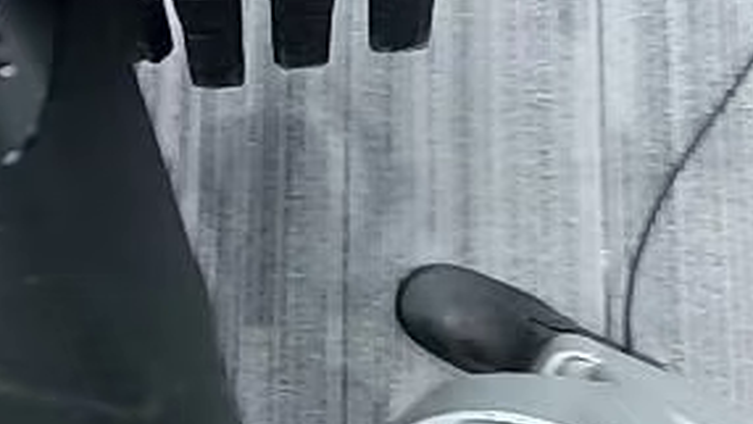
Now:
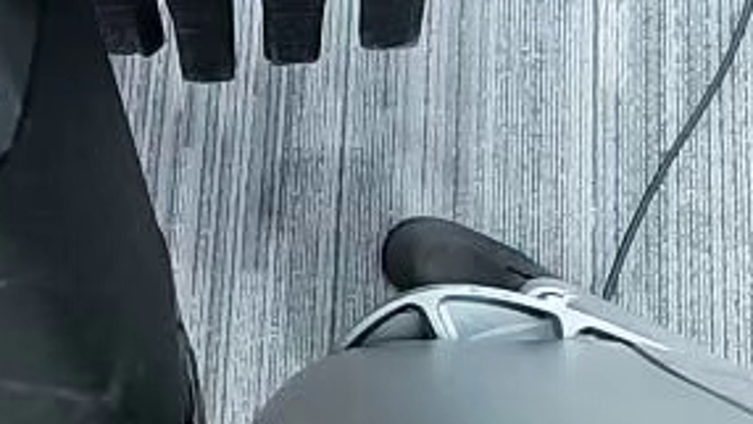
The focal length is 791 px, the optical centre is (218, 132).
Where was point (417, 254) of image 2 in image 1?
[433, 306]
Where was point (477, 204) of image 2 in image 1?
[489, 248]
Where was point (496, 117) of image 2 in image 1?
[503, 159]
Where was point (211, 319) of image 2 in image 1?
hidden
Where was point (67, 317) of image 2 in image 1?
on the gripper
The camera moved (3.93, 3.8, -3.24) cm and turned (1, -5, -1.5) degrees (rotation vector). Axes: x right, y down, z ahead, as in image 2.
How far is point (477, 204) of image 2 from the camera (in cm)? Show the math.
Same point in image 1: (489, 248)
Lens distortion: small
Corrected for the turn = (489, 248) rotated by (-1, 5, 1.5) degrees = (566, 275)
Parallax in x = 566 - 477 = 89 px
Pixels from centre = 566 - 218 = 348 px
Depth = (focal length * move right - pixels from centre * move ahead) / parallax = (791 * 3.93 - 348 * (-3.24)) / 89 = (3108.63 - (-1127.52)) / 89 = 4236.15 / 89 = 47.6 cm
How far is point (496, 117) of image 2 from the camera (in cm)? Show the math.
Same point in image 1: (503, 159)
Lens distortion: small
Corrected for the turn = (503, 159) rotated by (-1, 5, 1.5) degrees = (583, 183)
Parallax in x = 583 - 496 = 87 px
Pixels from centre = 583 - 218 = 365 px
Depth = (focal length * move right - pixels from centre * move ahead) / parallax = (791 * 3.93 - 365 * (-3.24)) / 87 = (3108.63 - (-1182.6)) / 87 = 4291.23 / 87 = 49.3 cm
